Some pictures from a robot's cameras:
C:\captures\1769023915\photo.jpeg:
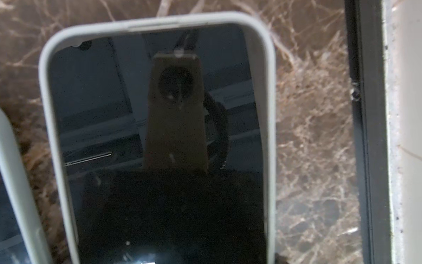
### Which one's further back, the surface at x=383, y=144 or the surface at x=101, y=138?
I'd go with the surface at x=383, y=144.

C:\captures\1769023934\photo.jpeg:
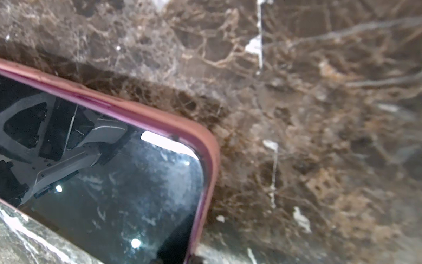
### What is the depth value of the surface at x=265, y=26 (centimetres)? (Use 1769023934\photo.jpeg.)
The camera is 7.7 centimeters from the surface at x=265, y=26.

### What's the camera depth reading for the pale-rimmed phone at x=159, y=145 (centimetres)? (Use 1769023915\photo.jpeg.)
The depth is 8.6 centimeters.

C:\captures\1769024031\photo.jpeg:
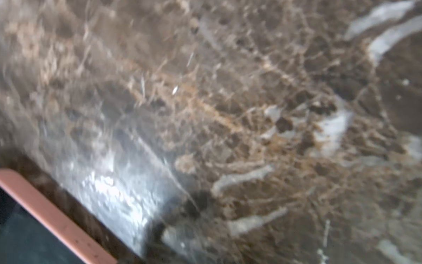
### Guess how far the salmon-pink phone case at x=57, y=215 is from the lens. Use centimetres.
I'd say 9.7 centimeters.

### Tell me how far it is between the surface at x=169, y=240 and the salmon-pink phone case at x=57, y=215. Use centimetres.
About 5.2 centimeters.

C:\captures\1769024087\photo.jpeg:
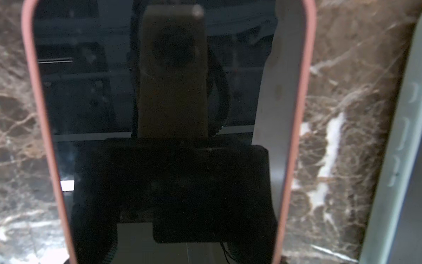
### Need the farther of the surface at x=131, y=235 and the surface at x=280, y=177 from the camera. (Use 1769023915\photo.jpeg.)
I think the surface at x=280, y=177.

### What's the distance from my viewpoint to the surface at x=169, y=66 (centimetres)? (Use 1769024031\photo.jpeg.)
About 9.1 centimeters.

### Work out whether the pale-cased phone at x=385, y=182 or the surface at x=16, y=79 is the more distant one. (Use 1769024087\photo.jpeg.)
The pale-cased phone at x=385, y=182 is deeper.

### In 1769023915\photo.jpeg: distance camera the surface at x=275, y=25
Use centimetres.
About 9.7 centimeters from the camera.

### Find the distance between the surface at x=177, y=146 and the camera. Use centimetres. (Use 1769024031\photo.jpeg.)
9.4 centimeters, roughly.

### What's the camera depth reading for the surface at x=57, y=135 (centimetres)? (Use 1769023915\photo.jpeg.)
Its depth is about 7.6 centimeters.

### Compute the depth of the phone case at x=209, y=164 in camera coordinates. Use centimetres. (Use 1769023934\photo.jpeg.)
Roughly 8.1 centimeters.

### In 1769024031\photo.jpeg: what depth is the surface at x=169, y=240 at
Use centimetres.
It's 9.9 centimeters away.

